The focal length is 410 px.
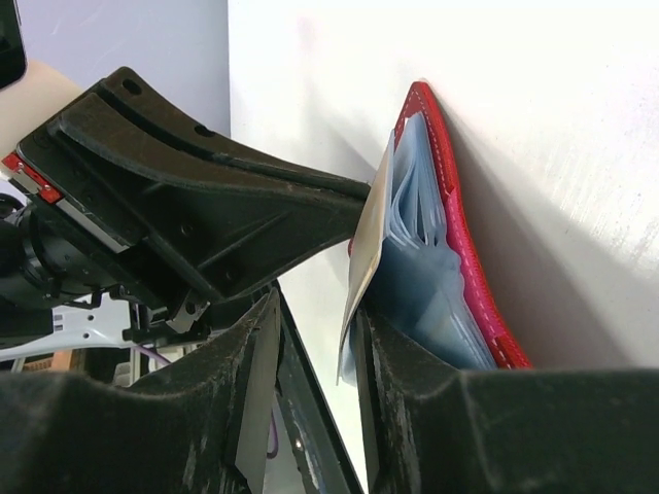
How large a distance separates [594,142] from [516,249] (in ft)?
0.114

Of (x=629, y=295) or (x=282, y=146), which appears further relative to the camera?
(x=282, y=146)

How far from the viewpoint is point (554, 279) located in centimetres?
10.2

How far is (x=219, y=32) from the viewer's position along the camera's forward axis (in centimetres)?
57.7

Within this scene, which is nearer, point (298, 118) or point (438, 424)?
point (438, 424)

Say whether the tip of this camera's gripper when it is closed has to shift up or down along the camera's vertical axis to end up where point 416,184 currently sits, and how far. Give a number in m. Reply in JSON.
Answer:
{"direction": "up", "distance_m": 0.039}

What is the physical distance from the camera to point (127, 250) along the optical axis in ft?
0.564

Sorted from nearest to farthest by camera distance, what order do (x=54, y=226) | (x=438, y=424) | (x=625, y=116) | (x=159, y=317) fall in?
(x=438, y=424) < (x=625, y=116) < (x=54, y=226) < (x=159, y=317)

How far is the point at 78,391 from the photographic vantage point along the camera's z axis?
0.124ft

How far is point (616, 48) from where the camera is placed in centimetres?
8.3

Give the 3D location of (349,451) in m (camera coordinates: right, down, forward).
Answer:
(0.011, 0.135, 0.268)

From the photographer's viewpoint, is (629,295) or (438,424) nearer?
(438,424)

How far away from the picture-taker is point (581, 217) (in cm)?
9.4

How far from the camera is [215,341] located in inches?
3.92

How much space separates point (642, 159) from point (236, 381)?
3.66 inches

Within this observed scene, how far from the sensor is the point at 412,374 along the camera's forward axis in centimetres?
7.7

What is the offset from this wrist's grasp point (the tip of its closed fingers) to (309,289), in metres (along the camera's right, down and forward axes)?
(-0.012, 0.012, 0.166)

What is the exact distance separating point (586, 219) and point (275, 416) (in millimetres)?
470

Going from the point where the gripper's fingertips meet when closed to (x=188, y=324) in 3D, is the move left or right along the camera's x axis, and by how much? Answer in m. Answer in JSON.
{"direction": "left", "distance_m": 0.060}

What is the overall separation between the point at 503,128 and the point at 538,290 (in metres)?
0.046

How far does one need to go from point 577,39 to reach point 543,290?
0.061 m

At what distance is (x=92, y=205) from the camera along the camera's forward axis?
14.9cm

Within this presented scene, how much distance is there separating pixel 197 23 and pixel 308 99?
0.404m

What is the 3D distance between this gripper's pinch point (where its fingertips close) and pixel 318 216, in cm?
3.8

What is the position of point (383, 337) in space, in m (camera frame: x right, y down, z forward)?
(0.013, 0.022, 0.099)

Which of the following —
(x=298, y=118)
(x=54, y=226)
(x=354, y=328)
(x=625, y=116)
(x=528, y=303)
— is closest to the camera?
(x=625, y=116)

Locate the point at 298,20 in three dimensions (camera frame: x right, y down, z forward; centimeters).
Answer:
(-2.3, -15.4, 26.9)
